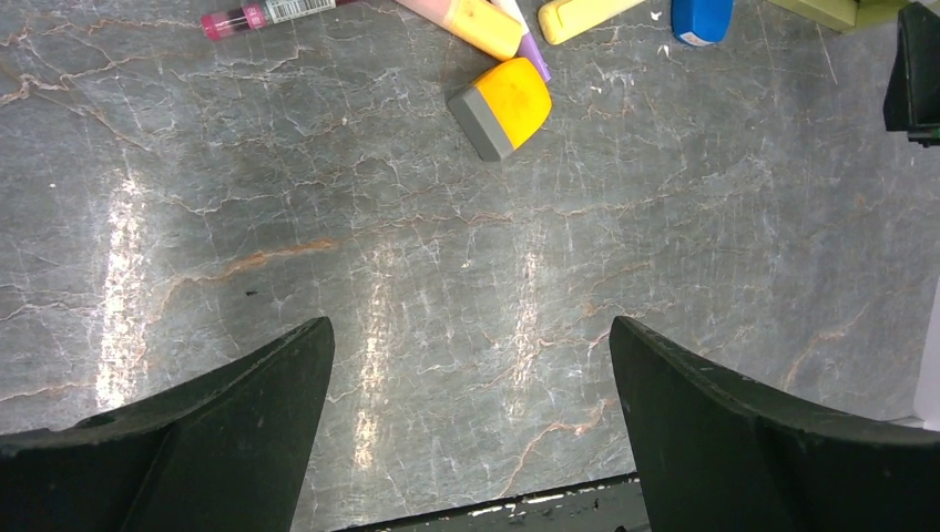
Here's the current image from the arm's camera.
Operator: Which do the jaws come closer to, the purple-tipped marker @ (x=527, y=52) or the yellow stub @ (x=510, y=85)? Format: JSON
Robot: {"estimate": "yellow stub"}
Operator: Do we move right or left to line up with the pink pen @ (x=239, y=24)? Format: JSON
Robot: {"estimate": "left"}
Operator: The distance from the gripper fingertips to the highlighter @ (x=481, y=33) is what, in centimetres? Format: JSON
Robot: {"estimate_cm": 18}
